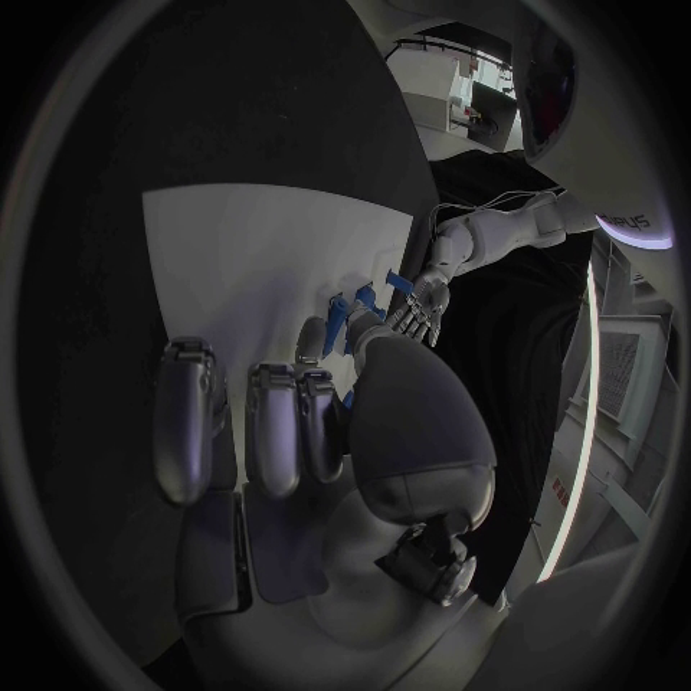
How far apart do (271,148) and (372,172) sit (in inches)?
5.20

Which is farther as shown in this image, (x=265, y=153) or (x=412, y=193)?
(x=412, y=193)

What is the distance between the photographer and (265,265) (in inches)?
4.50

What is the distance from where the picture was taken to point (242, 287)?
0.106 meters

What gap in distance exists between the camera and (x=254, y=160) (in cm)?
8.0

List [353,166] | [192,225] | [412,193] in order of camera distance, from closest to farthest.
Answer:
1. [192,225]
2. [353,166]
3. [412,193]

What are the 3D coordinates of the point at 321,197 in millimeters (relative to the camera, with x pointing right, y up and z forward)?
(-15, 91, 133)

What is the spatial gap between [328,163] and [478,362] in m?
0.826

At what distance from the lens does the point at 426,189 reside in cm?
38.9

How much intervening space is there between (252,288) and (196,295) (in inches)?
1.44

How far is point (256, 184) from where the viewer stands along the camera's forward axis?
87mm

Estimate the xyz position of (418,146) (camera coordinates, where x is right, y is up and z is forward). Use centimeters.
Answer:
(13.2, 27.1, 24.8)

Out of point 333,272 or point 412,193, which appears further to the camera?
point 412,193

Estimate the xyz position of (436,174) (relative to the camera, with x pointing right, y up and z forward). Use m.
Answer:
(0.677, 0.959, 1.066)

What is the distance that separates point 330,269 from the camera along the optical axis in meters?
0.176

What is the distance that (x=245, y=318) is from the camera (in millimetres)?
117

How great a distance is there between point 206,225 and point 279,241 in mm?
50

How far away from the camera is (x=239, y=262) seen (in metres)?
0.098

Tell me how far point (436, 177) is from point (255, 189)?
4.919ft

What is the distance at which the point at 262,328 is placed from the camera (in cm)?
13.2

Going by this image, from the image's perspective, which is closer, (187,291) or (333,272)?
(187,291)

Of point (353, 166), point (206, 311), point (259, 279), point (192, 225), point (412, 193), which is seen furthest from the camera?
point (412, 193)
